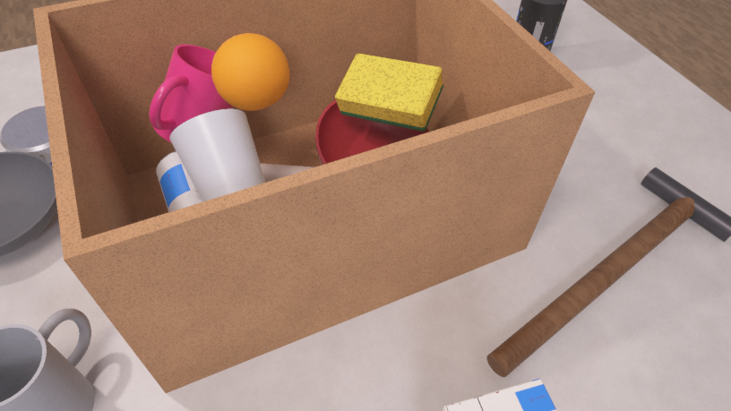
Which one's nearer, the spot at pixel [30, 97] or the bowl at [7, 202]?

The bowl at [7, 202].

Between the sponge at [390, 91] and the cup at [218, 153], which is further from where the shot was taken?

The sponge.

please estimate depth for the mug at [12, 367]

About 455mm.

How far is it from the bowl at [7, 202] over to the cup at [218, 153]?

About 333mm.

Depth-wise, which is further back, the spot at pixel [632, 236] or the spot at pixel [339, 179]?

The spot at pixel [632, 236].

